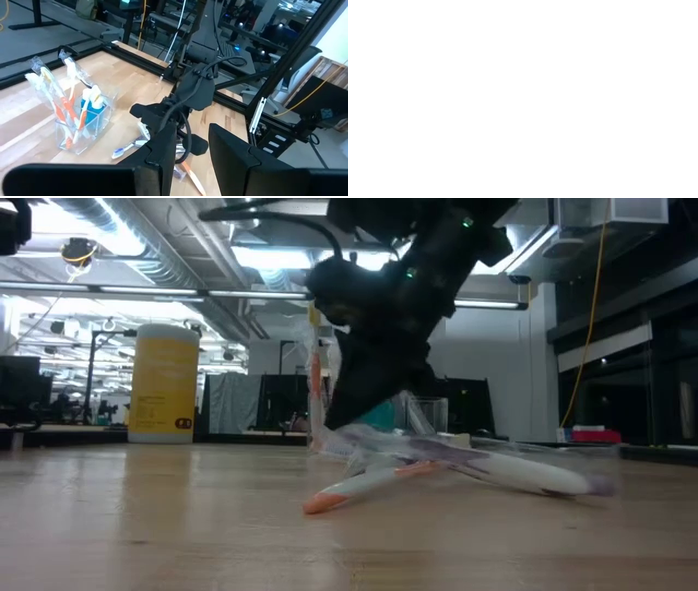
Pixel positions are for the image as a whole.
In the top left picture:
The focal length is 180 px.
(1) Determine if the station at (82, 117) is positioned left of the end effector. (Y/N)
Solution: Y
(2) Along the gripper's pointing direction, how far is the fingertip plane from the station at (82, 117)? I need it in centimetres.
Solution: 21.0 cm
